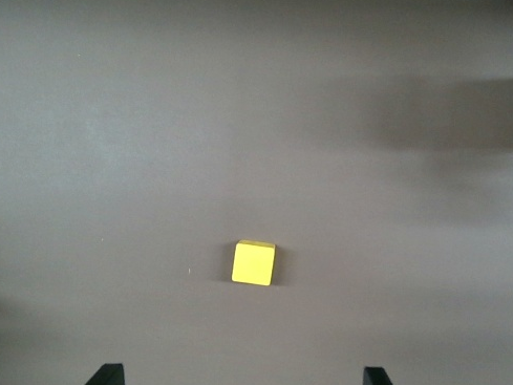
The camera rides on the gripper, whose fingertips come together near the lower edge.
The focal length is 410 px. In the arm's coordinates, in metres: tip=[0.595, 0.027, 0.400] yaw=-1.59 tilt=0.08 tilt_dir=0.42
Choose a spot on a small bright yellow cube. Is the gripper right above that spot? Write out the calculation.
Small bright yellow cube: at (254, 256)
Spot straight below the gripper: (272, 263)
Error right in the image ≈ -0.023 m
Error up in the image ≈ 0.009 m
Image right, in the arm's axes = (cos(yaw), sin(yaw)) = (cos(-1.59), sin(-1.59)) = (-0.019, -1.000)
Image up, in the arm's axes = (-sin(yaw), cos(yaw)) = (1.000, -0.019)
Move = error right × image right + error up × image up = -0.023 × (-0.019, -1.000) + 0.009 × (1.000, -0.019) = (0.009, 0.023) m
Target = tip + move = (0.595, 0.027) + (0.009, 0.023) = (0.604, 0.050) m
Distance to move = √(0.009² + 0.023²) = 0.025 m
Lined up (within 0.02 m)? 0.025 ≥ 0.02, so no
